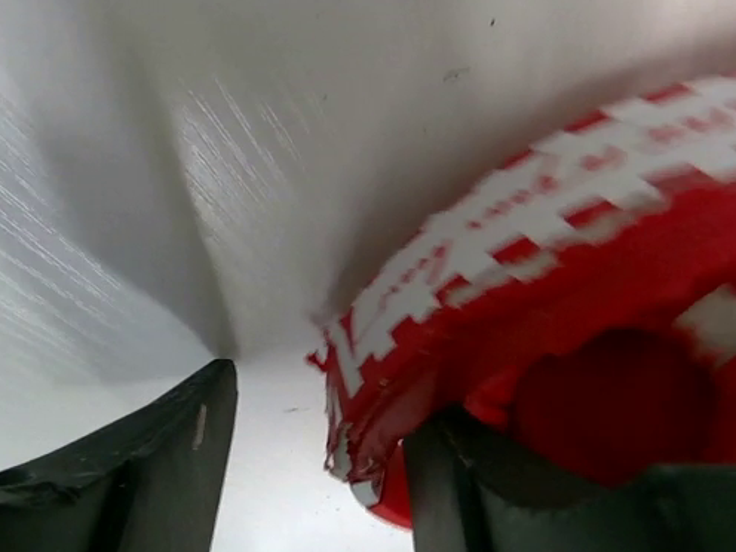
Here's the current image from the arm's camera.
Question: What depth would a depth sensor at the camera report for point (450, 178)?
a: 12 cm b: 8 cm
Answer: a: 12 cm

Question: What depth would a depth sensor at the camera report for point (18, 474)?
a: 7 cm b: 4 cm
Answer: a: 7 cm

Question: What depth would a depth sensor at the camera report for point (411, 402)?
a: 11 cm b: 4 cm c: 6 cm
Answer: a: 11 cm

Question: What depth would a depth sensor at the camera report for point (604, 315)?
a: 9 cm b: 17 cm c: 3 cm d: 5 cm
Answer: a: 9 cm

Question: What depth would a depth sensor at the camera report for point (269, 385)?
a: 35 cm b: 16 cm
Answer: b: 16 cm

